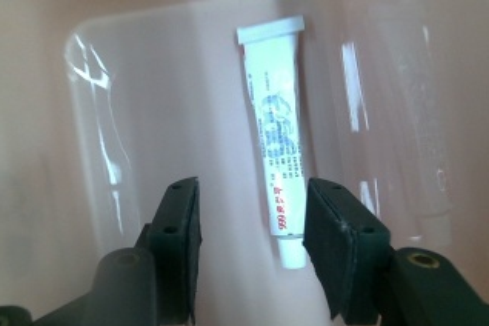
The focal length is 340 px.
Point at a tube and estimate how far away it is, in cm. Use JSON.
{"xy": [276, 153], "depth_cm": 17.3}
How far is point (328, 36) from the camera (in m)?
0.180
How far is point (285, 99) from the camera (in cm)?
17.5
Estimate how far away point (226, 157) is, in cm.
18.5
